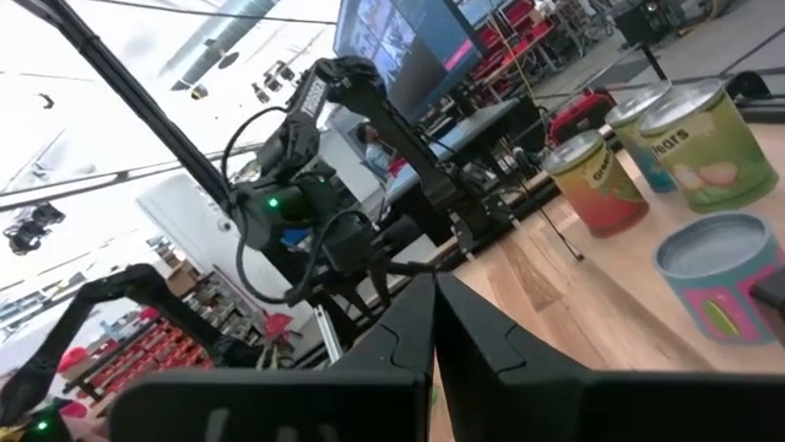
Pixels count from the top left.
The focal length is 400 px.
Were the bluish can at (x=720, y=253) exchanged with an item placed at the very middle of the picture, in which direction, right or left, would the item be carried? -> right
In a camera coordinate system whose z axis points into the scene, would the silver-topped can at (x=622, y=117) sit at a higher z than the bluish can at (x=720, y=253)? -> yes
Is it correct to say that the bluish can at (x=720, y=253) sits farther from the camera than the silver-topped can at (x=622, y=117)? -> no
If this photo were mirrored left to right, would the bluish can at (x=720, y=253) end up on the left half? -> yes
